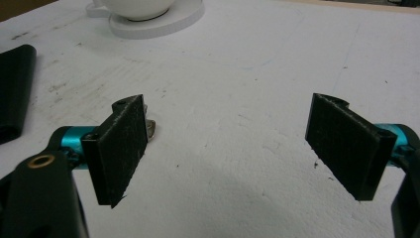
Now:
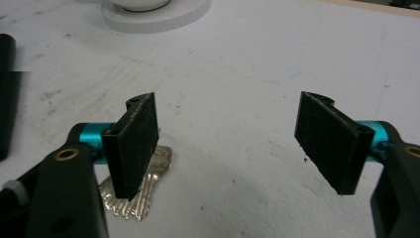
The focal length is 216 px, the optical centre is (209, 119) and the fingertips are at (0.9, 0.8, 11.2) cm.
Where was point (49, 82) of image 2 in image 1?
[57, 79]
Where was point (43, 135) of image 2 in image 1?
[50, 118]
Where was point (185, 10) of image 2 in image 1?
[181, 17]
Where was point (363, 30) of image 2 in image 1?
[340, 25]
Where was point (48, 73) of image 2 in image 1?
[59, 73]
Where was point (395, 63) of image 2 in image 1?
[364, 51]
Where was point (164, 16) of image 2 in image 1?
[162, 23]
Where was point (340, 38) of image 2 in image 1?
[317, 32]
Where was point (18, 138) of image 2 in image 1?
[30, 121]
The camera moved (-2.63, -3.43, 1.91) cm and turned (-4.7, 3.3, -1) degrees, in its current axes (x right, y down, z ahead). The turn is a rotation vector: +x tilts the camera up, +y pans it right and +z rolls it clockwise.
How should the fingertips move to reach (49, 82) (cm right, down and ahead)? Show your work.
Match in image 1: (57, 79)
Lens distortion: small
Without the rotation = (57, 79) rotated by (4.7, -3.3, 1) degrees = (35, 55)
Parallax in y = 55 - 82 = -27 px
Pixels from centre = 55 - 119 = -64 px
Depth = (focal length × move down - pixels from centre × move ahead) / parallax = (216 × (-3.43) - (-64) × 1.91) / (-27) = (-740.88 - (-122.24)) / (-27) = -618.64 / (-27) = 22.9 cm
Right of the camera ≈ -17.2 cm
Down from the camera ≈ -3.9 cm
From the fingertips = (right, down, depth) - fingertips = (-17.2, -3.9, 22.9) - (0.9, 0.8, 11.2) = (-18.1, -4.7, 11.7) cm
Between the fingers? no
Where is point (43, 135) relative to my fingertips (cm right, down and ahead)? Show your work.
Match in image 1: (50, 118)
Lens distortion: small
Without the rotation = (50, 118) rotated by (4.7, -3.3, 1) degrees = (29, 97)
Parallax in y = 97 - 135 = -38 px
Pixels from centre = 97 - 119 = -22 px
Depth = (focal length × move down - pixels from centre × move ahead) / parallax = (216 × (-3.43) - (-22) × 1.91) / (-38) = (-740.88 - (-42.02)) / (-38) = -698.86 / (-38) = 18.4 cm
Right of the camera ≈ -14.3 cm
Down from the camera ≈ 1.4 cm
From the fingertips = (right, down, depth) - fingertips = (-14.3, 1.4, 18.4) - (0.9, 0.8, 11.2) = (-15.2, 0.6, 7.2) cm
Between the fingers? no
